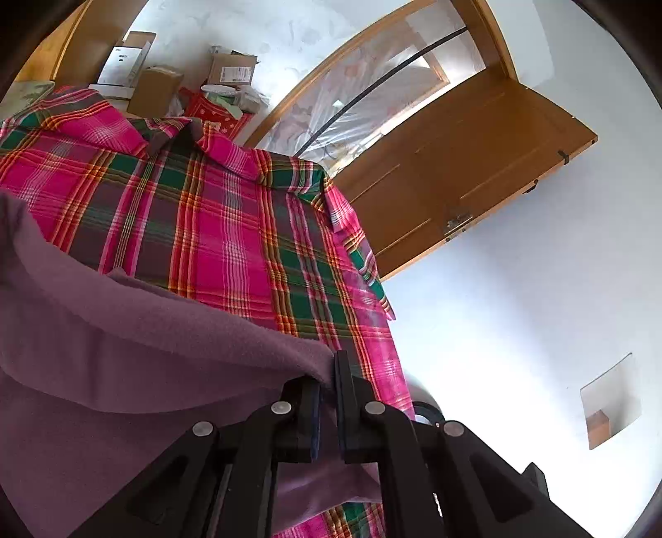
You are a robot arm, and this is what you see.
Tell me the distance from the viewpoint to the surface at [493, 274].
119 cm

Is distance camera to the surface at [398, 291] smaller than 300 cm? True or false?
true

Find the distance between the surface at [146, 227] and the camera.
21 cm

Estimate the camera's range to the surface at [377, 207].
149 cm

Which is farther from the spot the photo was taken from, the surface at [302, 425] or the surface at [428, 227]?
the surface at [428, 227]

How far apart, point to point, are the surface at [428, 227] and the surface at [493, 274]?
46 cm

